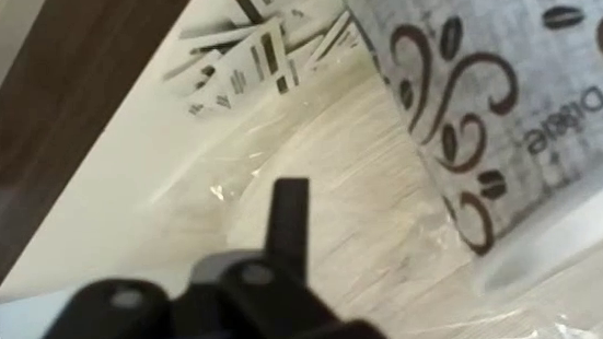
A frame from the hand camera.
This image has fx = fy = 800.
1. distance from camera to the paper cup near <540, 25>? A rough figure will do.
Maybe 16cm.
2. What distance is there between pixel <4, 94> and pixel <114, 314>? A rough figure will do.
Close to 24cm.
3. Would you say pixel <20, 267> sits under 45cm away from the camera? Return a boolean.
true
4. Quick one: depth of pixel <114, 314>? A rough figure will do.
Pixel <114, 314> sits about 11cm away.
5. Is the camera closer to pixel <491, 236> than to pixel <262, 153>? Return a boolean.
true
